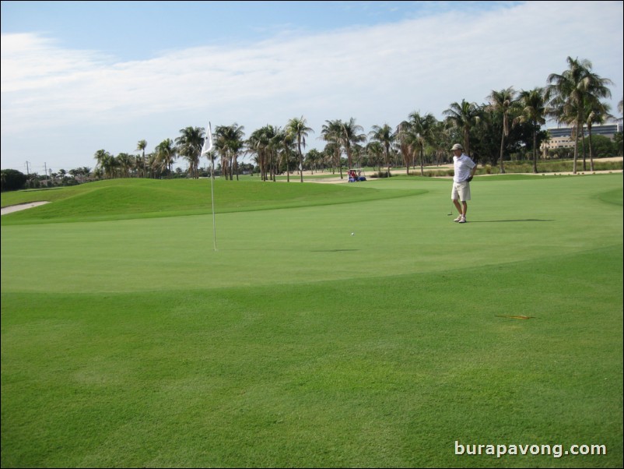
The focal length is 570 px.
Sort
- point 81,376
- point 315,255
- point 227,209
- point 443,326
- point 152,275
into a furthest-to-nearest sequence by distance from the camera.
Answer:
1. point 227,209
2. point 315,255
3. point 152,275
4. point 443,326
5. point 81,376

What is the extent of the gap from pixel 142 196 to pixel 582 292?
32.8 m

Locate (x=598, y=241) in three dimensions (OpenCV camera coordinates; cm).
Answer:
(446, 11, 881)

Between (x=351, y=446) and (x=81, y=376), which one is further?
(x=81, y=376)

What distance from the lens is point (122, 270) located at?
347 inches

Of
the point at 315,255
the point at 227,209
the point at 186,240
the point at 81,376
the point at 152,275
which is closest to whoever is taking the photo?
the point at 81,376

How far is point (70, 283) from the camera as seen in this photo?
25.5 feet

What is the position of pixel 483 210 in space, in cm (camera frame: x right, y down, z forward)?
(453, -63, 1498)

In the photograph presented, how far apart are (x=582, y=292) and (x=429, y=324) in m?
1.82

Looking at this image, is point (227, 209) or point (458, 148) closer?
point (458, 148)

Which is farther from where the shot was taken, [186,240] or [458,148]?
[186,240]

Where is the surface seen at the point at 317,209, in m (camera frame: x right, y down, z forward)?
(0.23, -1.16, 25.94)

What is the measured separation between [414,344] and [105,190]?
3037cm

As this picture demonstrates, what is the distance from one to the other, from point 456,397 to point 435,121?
7643 millimetres

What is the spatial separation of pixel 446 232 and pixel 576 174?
538 centimetres

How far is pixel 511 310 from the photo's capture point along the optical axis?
5.45 m

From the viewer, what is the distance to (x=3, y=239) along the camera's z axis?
11.1 meters

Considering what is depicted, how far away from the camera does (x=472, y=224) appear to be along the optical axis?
41.6 feet

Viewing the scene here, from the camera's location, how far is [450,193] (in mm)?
24703

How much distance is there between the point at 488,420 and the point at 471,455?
38cm

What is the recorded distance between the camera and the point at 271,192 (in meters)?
40.7

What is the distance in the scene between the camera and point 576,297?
18.6 ft

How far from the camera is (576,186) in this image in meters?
8.75
